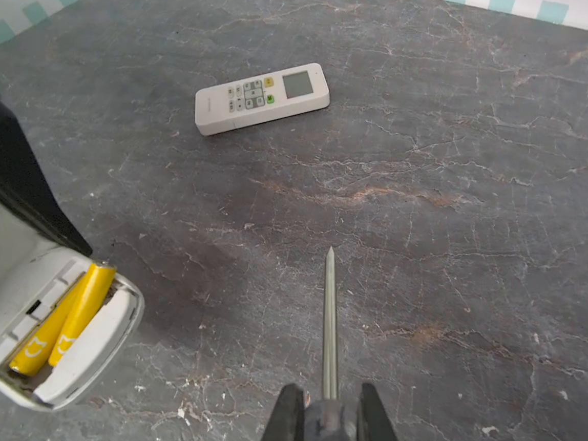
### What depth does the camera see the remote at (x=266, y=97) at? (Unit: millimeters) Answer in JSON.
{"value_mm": 337}

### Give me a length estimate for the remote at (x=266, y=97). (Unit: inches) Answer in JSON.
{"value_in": 5.1}

